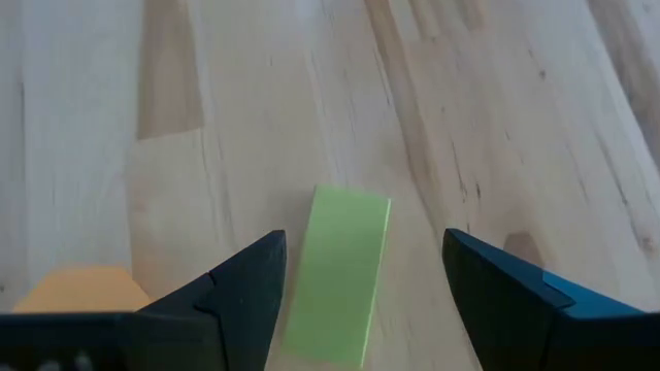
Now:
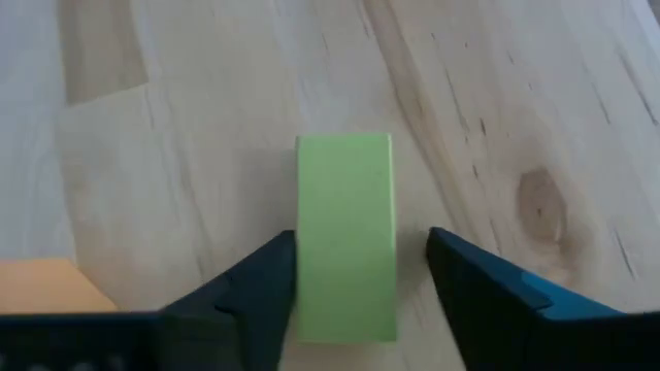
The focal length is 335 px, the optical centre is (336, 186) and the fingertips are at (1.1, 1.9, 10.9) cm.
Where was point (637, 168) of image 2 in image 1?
[605, 239]
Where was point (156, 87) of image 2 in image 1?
[210, 131]
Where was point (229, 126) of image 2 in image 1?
[265, 169]
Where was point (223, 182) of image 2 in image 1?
[256, 215]
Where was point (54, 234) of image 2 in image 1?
[116, 244]
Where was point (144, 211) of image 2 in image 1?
[190, 232]
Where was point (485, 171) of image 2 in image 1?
[477, 229]
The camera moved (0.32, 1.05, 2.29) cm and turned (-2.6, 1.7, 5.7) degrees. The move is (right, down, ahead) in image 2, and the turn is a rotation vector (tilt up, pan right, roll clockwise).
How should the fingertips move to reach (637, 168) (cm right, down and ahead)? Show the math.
Match in image 1: (605, 239)
Lens distortion: small
Corrected for the turn = (605, 239) rotated by (2.6, -1.7, -5.7) degrees = (591, 197)
Parallax in x = 591 - 637 = -46 px
Pixels from centre = 591 - 336 = 255 px
Depth = (focal length * move right - pixels from centre * move ahead) / parallax = (335 * 0.32 - 255 * 2.29) / (-46) = (107.2 - 583.95) / (-46) = -476.75 / (-46) = 10.4 cm
Right of the camera: about 9.5 cm
Down from the camera: about -0.6 cm
Offset = (right, down, depth) - fingertips = (9.5, -0.6, 10.4) - (1.1, 1.9, 10.9) = (8.4, -2.5, -0.5) cm
Between the fingers? no
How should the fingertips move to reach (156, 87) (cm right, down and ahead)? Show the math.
Match in image 1: (210, 131)
Lens distortion: small
Corrected for the turn = (210, 131) rotated by (2.6, -1.7, -5.7) degrees = (192, 128)
Parallax in y = 128 - 87 = 41 px
Pixels from centre = 128 - 186 = -58 px
Depth = (focal length * move down - pixels from centre * move ahead) / parallax = (335 * 1.05 - (-58) * 2.29) / 41 = (351.75 - (-132.82)) / 41 = 484.57 / 41 = 11.8 cm
Right of the camera = (x - centre x) * depth / focal length = (156 - 336) * 11.8 / 335 = -6.3 cm
Down from the camera = (y - centre y) * depth / focal length = (87 - 186) * 11.8 / 335 = -3.5 cm
Offset = (right, down, depth) - fingertips = (-6.3, -3.5, 11.8) - (1.1, 1.9, 10.9) = (-7.4, -5.4, 0.9) cm
Between the fingers? no
